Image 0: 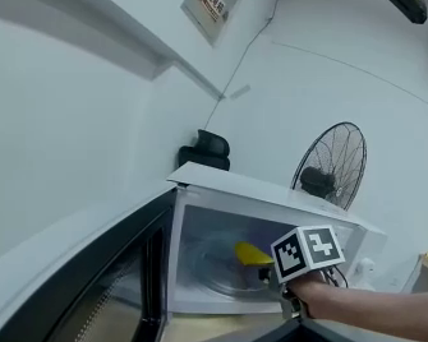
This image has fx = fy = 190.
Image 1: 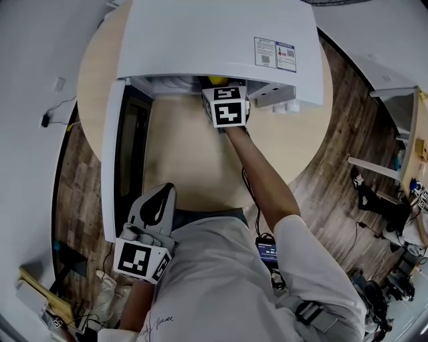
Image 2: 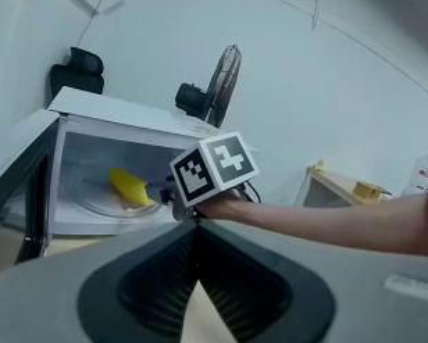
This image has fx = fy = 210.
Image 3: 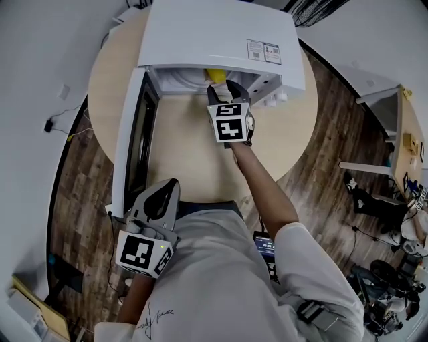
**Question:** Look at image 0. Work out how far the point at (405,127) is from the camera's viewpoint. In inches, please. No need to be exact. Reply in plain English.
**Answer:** As far as I can tell, the point at (405,127) is 45 in from the camera.

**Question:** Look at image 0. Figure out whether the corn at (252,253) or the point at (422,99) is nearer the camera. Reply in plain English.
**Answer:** Between the point at (422,99) and the corn at (252,253), the one more in the foreground is the corn at (252,253).

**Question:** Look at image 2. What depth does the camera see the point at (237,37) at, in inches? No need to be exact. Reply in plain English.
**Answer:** The point at (237,37) lies at roughly 59 in from the camera.

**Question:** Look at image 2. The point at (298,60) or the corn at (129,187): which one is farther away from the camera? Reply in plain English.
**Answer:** Of the point at (298,60) and the corn at (129,187), the camera is farther from the point at (298,60).

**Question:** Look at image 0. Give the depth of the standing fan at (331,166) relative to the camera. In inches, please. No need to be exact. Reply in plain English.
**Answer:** The standing fan at (331,166) is at a depth of 39 in.

